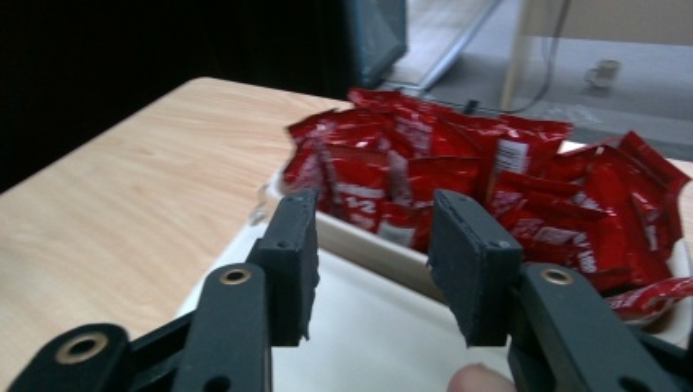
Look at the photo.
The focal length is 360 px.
the red sachets at column 490, row 175 camera distance:
0.15m.
distance camera to pixel column 255, row 28:
1.40m.
pixel column 209, row 234 depth estimate:
0.34m.
camera range to pixel column 340, row 22:
1.35m.
larger camera distance pixel column 452, row 22 or pixel column 403, row 263:
Pixel column 452, row 22.
pixel column 278, row 44 distance from lens:
1.43m.
